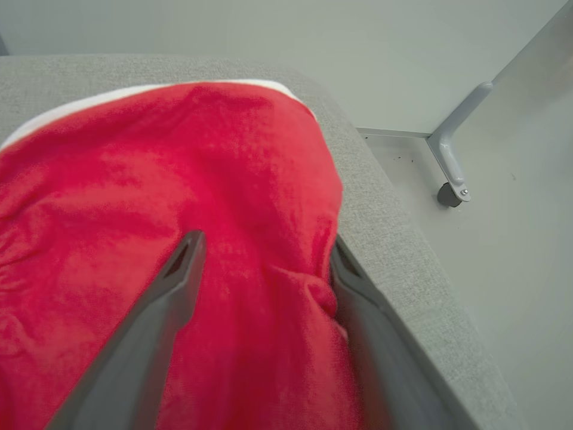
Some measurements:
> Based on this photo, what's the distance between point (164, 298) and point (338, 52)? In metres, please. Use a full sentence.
The actual distance between point (164, 298) and point (338, 52) is close to 0.654 m.
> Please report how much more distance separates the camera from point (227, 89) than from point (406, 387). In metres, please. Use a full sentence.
Seen from the camera, point (227, 89) lies further off than point (406, 387) by about 0.055 m.
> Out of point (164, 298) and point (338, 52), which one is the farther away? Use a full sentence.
Between point (164, 298) and point (338, 52), the more distant from the lens is point (338, 52).
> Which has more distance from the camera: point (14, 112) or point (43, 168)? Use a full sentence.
In this photo, of point (43, 168) and point (14, 112), the more distant one is point (14, 112).
